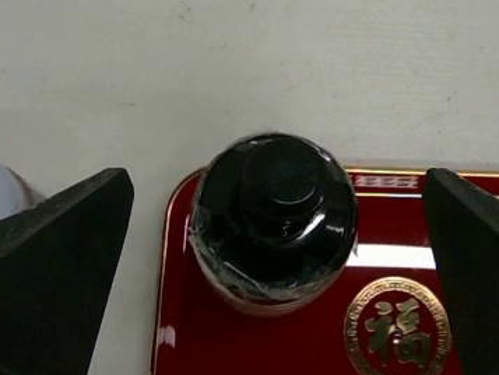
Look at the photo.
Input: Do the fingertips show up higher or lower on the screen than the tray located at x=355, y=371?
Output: In the camera image, the fingertips appear higher than the tray located at x=355, y=371.
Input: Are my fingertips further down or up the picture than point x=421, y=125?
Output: The fingertips are further down in the picture.
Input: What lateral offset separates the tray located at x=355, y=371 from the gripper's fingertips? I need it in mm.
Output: About 36 mm to the right.
